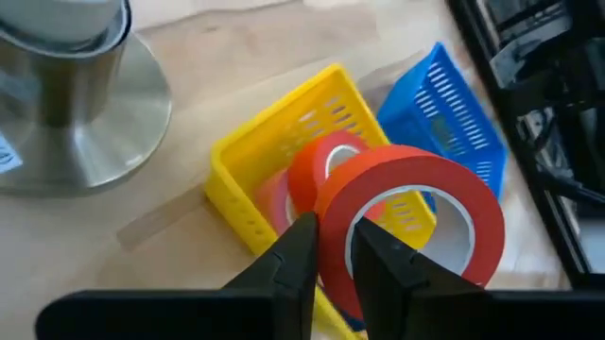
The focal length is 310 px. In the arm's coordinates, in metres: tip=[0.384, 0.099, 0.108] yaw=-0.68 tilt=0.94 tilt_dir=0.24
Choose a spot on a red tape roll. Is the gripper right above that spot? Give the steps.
Red tape roll: at (389, 170)
Spot straight below the gripper: (217, 249)
Offset right in the image ≈ -0.001 m
Offset up in the image ≈ 0.014 m
Image right, in the arm's axes = (cos(yaw), sin(yaw)) = (cos(-0.68), sin(-0.68)) = (0.778, -0.629)
Image up, in the arm's axes = (-sin(yaw), cos(yaw)) = (0.629, 0.778)
Move = offset right × image right + offset up × image up = -0.001 × (0.778, -0.629) + 0.014 × (0.629, 0.778) = (0.008, 0.012) m
Goal = tip + move = (0.384, 0.099) + (0.008, 0.012) = (0.392, 0.111) m
Length of the move = √(0.008² + 0.012²) = 0.014 m
Lined up (within 0.02 m)? 0.014 < 0.02, so yes
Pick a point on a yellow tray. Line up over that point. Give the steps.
Yellow tray: at (322, 108)
Spot straight below the gripper: (217, 249)
Offset right in the image ≈ 0.050 m
Offset up in the image ≈ 0.096 m
Image right, in the arm's axes = (cos(yaw), sin(yaw)) = (cos(-0.68), sin(-0.68)) = (0.778, -0.629)
Image up, in the arm's axes = (-sin(yaw), cos(yaw)) = (0.629, 0.778)
Move = offset right × image right + offset up × image up = 0.050 × (0.778, -0.629) + 0.096 × (0.629, 0.778) = (0.099, 0.043) m
Goal = tip + move = (0.384, 0.099) + (0.099, 0.043) = (0.483, 0.142) m
Length of the move = √(0.099² + 0.043²) = 0.108 m
Already lined up (within 0.02 m)? 0.108 ≥ 0.02, so no
